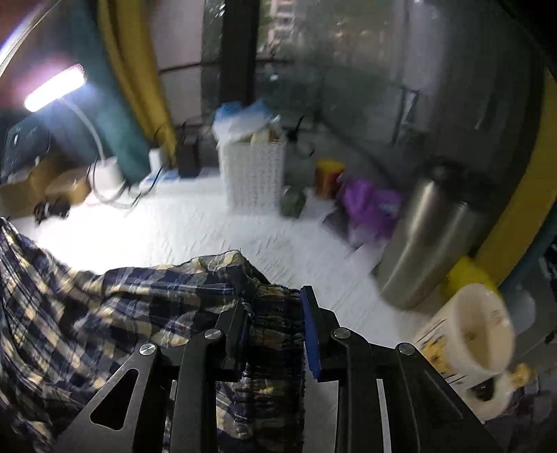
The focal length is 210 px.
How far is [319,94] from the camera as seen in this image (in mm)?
324

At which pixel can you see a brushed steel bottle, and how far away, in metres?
[425, 240], 0.157 metres

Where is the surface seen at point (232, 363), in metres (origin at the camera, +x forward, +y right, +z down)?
(0.065, -0.016, 0.044)

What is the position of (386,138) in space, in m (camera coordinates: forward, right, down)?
(0.352, 0.219, -0.198)

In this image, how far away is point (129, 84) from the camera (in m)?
0.238

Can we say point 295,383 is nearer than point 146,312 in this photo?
Yes

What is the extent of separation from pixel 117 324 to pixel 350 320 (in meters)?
0.215

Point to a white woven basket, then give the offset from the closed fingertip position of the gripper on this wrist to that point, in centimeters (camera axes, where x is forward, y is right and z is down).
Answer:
(254, 174), offset (17.1, -3.3, -12.8)

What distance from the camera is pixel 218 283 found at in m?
0.123

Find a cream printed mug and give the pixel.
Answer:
(470, 331)

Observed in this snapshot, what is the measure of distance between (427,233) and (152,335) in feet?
0.749

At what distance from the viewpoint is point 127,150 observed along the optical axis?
1.086 ft

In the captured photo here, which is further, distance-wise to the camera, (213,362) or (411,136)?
(411,136)

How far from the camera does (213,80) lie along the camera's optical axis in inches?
13.92

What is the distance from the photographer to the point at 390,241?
20.3 cm

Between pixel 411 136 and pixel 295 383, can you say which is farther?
pixel 411 136

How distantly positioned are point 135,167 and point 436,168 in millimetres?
506

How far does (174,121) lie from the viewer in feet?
1.171

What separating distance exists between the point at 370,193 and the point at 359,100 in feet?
0.675

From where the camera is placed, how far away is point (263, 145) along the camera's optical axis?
0.884 ft
